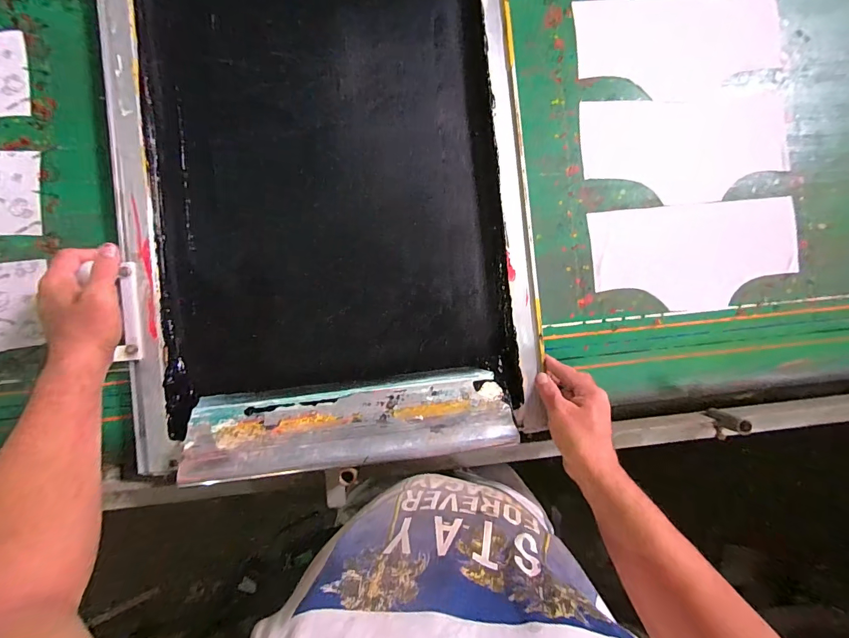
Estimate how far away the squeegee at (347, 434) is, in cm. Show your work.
Endpoints: (183, 445), (511, 406)
Physical size ≈ 42.0 cm
Size in the image = sqrt((511 - 183)^2 + (445 - 406)^2) = 330 px
Focal length ≈ 400 px
Distance from the camera = focal length * physical size / size in the image = 400 * 42.0 / 330 = 50.9 cm
